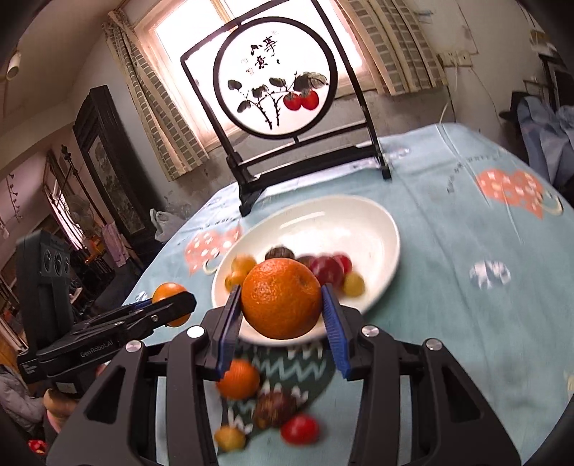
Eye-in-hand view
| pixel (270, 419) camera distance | 13 cm |
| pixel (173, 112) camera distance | 100 cm |
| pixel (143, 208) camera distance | 140 cm |
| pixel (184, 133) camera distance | 108 cm |
